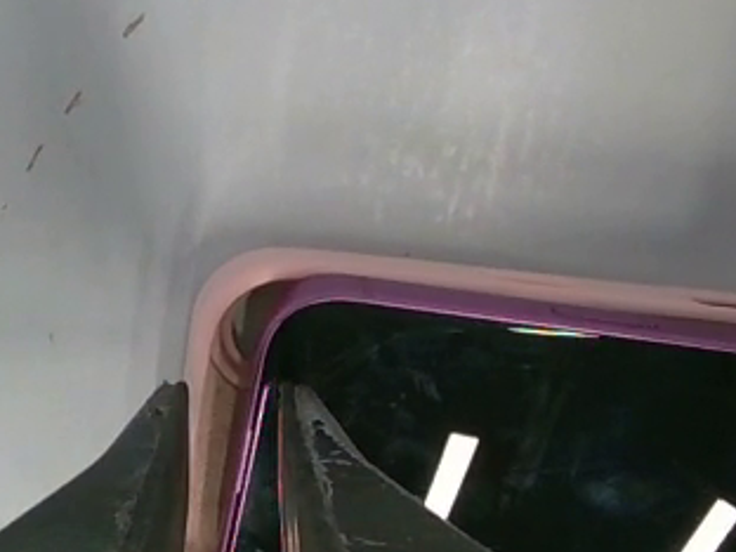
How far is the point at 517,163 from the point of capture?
16.5 centimetres

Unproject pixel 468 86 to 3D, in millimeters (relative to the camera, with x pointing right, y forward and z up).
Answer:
(16, 158, 32)

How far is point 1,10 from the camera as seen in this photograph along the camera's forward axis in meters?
0.137

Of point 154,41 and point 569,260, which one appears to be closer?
point 154,41

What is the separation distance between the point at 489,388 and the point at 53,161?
0.274ft

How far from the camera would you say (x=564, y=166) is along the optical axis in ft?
0.548

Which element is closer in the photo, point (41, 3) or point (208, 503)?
point (41, 3)

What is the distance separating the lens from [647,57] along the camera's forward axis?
16.4 centimetres

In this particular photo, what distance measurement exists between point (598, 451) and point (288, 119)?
81 mm

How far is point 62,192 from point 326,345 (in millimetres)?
51

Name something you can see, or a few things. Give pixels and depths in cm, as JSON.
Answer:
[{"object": "thin salmon-pink phone case", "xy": [425, 277], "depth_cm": 16.4}, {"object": "glossy black flat phone", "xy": [546, 437], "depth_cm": 16.9}]

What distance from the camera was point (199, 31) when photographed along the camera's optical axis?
0.145 meters

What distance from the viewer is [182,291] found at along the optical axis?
0.159 meters

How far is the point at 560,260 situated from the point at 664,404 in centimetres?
3.1

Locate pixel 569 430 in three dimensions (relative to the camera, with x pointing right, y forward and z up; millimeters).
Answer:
(35, 169, -27)

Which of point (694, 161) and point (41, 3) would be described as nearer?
point (41, 3)

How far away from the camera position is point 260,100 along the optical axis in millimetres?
151

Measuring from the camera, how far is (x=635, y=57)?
0.163m
